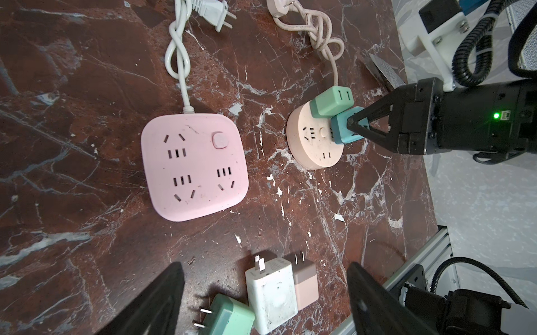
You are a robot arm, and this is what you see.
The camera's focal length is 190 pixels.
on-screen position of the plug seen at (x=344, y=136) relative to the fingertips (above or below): Above.
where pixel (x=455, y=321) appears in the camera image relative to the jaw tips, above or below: Below.
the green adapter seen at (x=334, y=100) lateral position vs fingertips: Right by 9.2 cm.
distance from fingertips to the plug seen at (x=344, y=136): 23.9 cm.
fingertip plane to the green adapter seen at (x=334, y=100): 19.6 cm.
